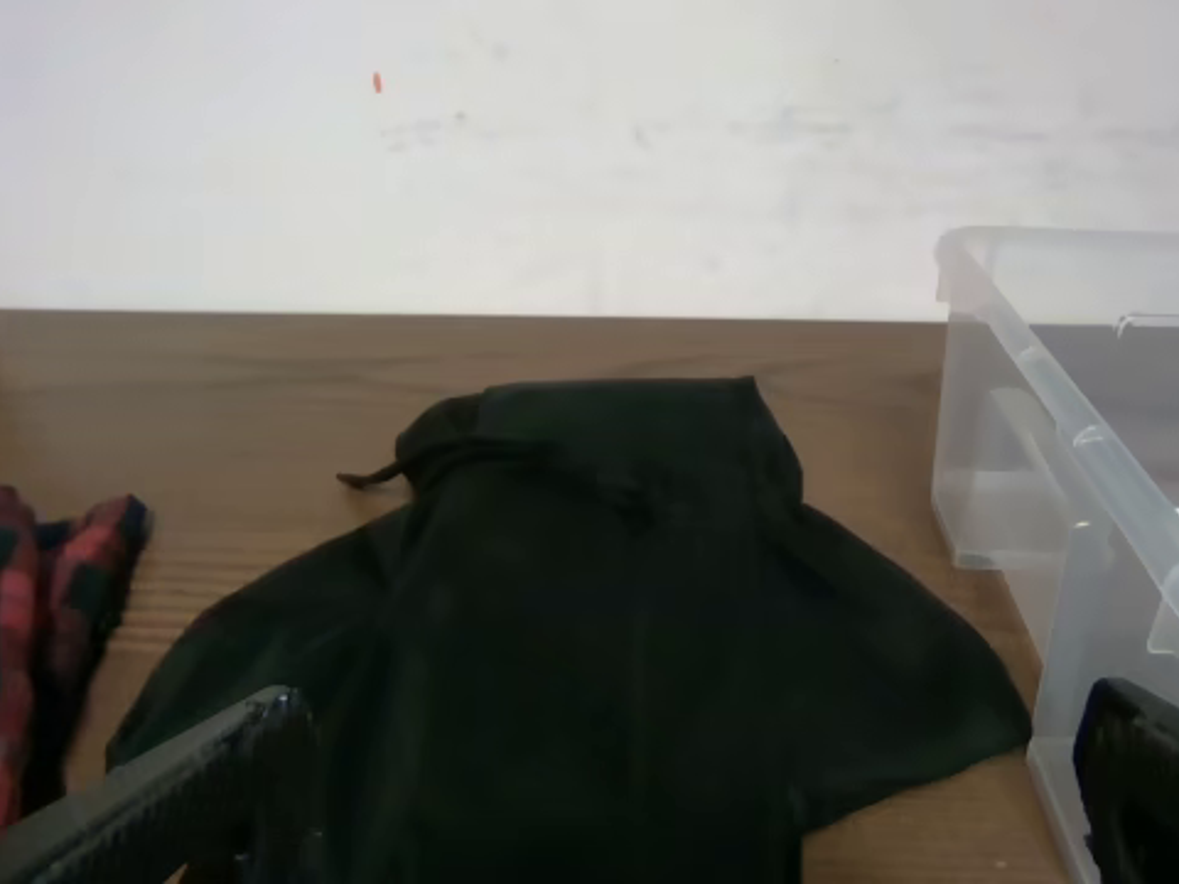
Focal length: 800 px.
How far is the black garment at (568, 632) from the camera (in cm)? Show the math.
True size ≈ 30.0 cm
Opposite edges: (187, 632), (973, 632)
Apparent size = 973 - 187 = 786 px
Distance = focal length * true size / apparent size = 800 * 30.0 / 786 = 30.5 cm
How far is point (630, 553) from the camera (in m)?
0.331
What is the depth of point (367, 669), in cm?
27.6
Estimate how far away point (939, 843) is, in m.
0.256
